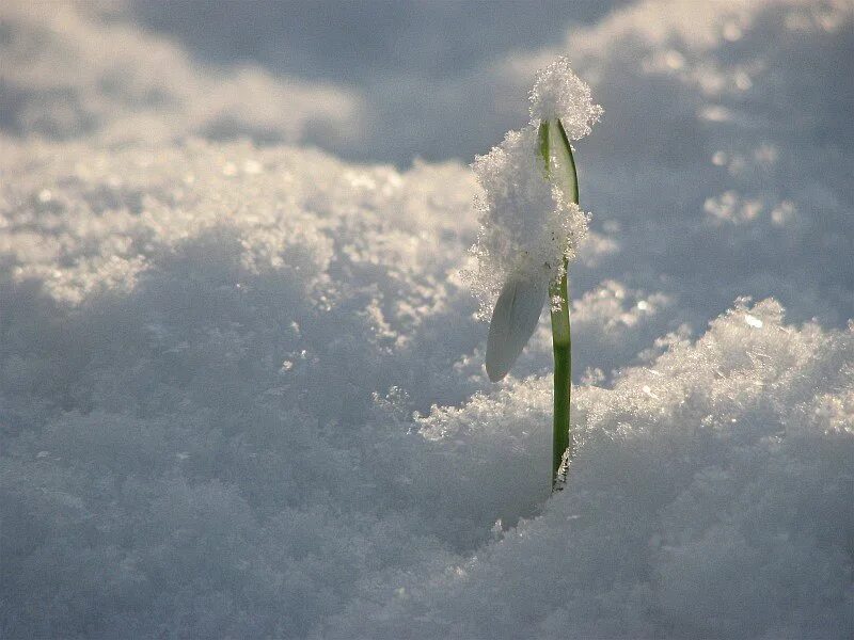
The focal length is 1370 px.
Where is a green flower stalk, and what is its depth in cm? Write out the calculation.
Location: (534, 234)
Endpoints: (547, 67), (553, 486)
Size in the image = sqrt((553 - 547)^2 + (486 - 67)^2) = 419 px
Physical size: about 7.2 cm
Distance = focal length * physical size / size in the image = 1370 * 7.2 / 419 = 23.5 cm
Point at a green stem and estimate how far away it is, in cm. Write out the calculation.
Location: (562, 308)
Endpoints: (558, 120), (562, 488)
Size in the image = sqrt((562 - 558)^2 + (488 - 120)^2) = 368 px
Physical size: about 6.5 cm
Distance = focal length * physical size / size in the image = 1370 * 6.5 / 368 = 24.2 cm
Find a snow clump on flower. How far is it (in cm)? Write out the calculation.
Location: (521, 219)
Endpoints: (487, 317), (525, 127)
Size in the image = sqrt((525 - 487)^2 + (317 - 127)^2) = 194 px
Physical size: about 3.3 cm
Distance = focal length * physical size / size in the image = 1370 * 3.3 / 194 = 23.3 cm
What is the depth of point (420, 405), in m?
0.305
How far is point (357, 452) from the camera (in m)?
0.283
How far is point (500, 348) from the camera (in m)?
0.232
